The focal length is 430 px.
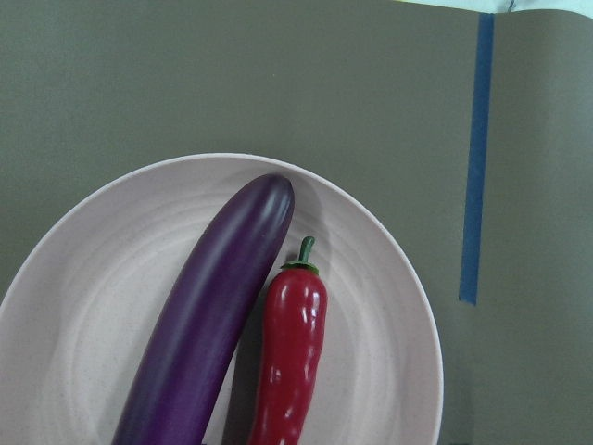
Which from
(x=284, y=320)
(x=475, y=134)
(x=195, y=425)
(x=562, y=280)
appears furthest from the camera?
(x=475, y=134)

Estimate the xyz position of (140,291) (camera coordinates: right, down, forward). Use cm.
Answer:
(-8.7, 3.7, 23.8)

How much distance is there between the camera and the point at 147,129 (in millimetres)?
267

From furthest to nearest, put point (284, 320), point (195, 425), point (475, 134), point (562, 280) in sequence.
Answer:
point (475, 134), point (562, 280), point (284, 320), point (195, 425)

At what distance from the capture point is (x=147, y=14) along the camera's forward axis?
28.7cm

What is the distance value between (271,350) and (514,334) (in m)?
0.134

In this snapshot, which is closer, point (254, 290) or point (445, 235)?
point (254, 290)

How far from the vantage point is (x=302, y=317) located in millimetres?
219

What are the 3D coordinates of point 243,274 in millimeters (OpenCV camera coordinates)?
(-26, 24, 209)

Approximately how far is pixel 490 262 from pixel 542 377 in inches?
2.60

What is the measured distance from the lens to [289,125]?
26.6 centimetres

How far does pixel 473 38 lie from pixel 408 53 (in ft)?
0.146

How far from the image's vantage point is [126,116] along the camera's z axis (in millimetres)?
269

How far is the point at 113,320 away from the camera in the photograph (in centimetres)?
23.5

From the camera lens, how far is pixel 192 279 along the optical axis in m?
0.206

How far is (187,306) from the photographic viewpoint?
0.201 m

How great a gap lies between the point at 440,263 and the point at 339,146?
9.1 centimetres

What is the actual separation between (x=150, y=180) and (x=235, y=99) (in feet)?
0.260

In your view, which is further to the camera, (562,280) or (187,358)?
(562,280)

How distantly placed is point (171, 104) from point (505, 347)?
242 millimetres

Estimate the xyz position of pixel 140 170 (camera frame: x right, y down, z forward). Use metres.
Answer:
(-0.081, -0.029, 0.224)

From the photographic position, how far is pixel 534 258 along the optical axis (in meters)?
0.246

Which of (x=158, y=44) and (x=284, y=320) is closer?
(x=284, y=320)
